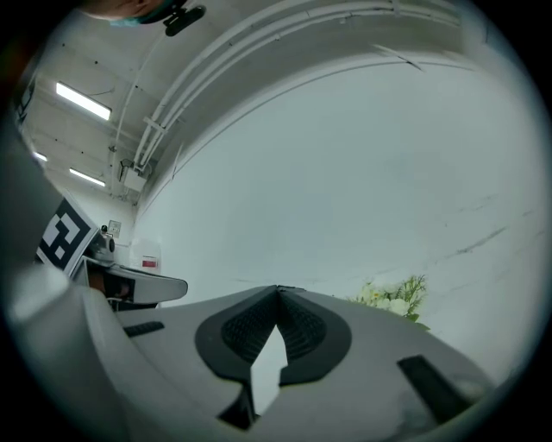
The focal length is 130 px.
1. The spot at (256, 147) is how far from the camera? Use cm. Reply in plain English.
From the lens, the spot at (256, 147) is about 65.5 centimetres away.
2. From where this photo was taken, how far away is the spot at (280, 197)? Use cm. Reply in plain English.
Seen from the camera, the spot at (280, 197) lies at a depth of 49.4 centimetres.
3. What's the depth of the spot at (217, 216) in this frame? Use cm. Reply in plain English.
The z-distance from the camera to the spot at (217, 216) is 65.7 centimetres.
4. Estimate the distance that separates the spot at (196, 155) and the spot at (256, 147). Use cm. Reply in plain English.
The distance from the spot at (196, 155) to the spot at (256, 147) is 87.6 centimetres.
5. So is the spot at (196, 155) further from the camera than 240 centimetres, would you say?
Nope
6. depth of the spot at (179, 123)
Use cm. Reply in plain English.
The depth of the spot at (179, 123) is 168.6 centimetres.
